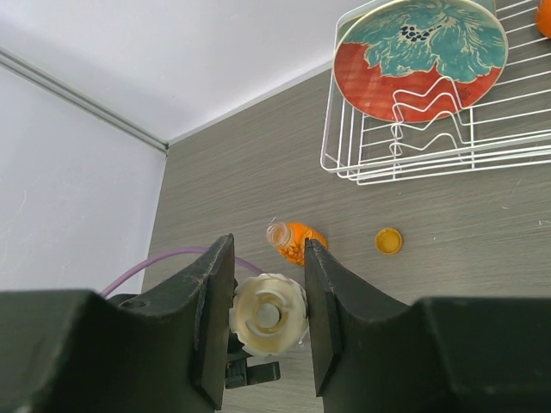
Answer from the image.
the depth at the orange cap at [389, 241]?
51.4 cm
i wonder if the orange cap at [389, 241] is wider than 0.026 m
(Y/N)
Y
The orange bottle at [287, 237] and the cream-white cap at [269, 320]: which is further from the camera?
The orange bottle
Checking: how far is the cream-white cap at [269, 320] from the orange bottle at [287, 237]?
37.7 cm
